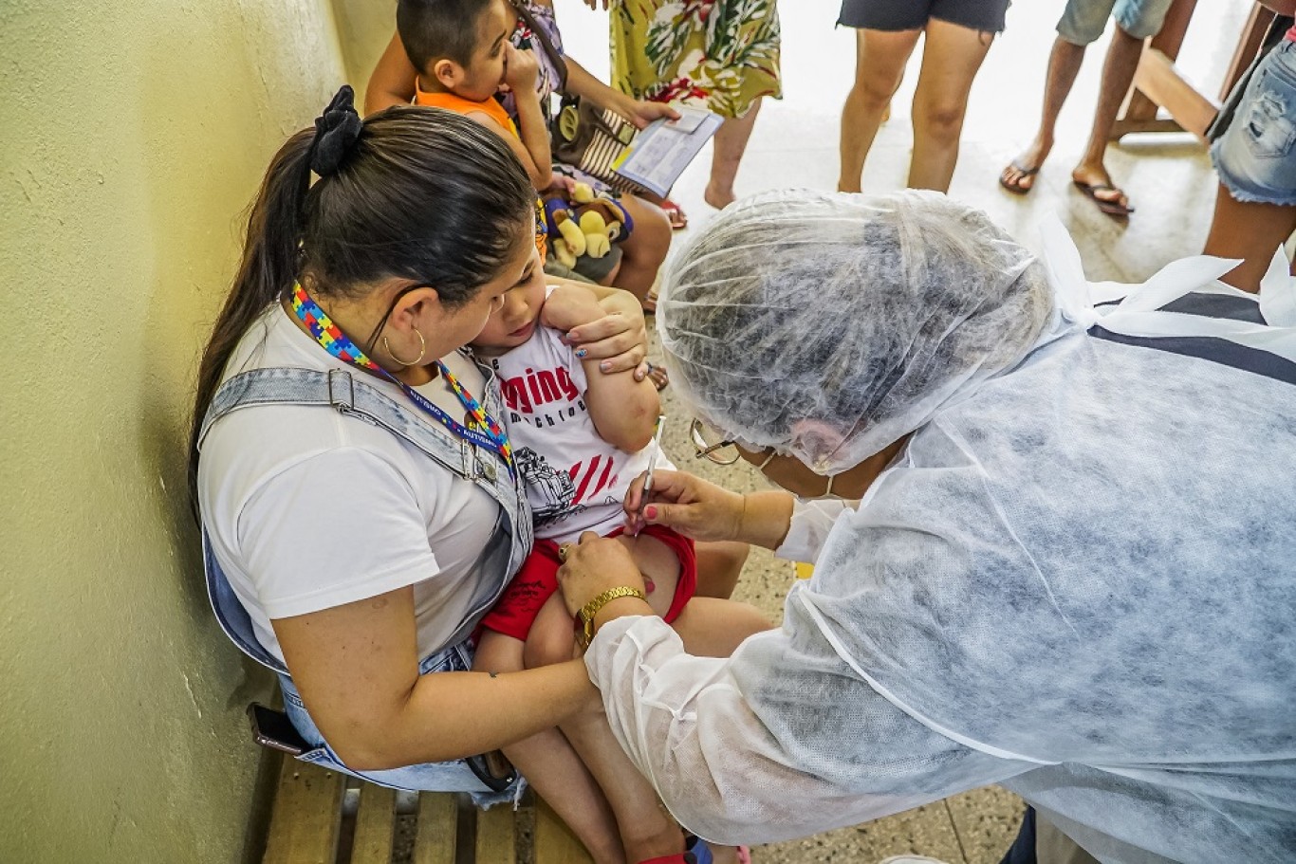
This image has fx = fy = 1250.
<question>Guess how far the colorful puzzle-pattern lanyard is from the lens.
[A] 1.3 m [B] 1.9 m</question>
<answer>A</answer>
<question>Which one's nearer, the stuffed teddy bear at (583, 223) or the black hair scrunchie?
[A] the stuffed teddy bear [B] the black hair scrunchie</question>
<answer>B</answer>
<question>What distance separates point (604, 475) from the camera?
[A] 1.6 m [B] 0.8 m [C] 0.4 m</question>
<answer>A</answer>
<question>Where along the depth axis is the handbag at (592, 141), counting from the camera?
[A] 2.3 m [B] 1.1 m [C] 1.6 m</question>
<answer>A</answer>
